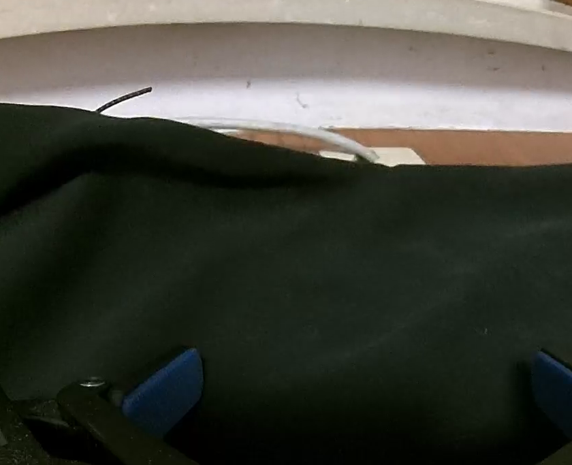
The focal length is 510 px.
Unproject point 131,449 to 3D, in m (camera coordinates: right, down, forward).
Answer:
(-0.027, 0.036, 0.078)

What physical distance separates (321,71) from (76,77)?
0.161 m

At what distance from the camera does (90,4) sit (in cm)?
23.2

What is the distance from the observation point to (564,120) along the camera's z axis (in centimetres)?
40.3

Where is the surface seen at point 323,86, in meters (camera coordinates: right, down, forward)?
(0.024, -0.099, 0.337)

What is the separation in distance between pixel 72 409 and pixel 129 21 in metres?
0.214

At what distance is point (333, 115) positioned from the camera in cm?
35.1

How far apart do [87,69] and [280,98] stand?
13.0cm

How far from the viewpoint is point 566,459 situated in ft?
0.207

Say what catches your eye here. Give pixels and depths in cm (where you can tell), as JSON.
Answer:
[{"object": "windowsill", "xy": [248, 2], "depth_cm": 25.4}, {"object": "dark green garment", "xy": [357, 254]}, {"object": "wooden desk", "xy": [561, 145], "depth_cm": 38.3}]

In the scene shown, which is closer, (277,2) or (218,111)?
(277,2)

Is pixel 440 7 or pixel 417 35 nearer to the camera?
pixel 440 7

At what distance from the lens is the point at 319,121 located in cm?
35.0

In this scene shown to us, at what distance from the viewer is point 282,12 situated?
262 millimetres

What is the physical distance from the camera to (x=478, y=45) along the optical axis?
34.5cm

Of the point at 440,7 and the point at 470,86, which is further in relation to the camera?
the point at 470,86

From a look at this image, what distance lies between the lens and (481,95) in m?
0.371

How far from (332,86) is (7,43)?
220mm
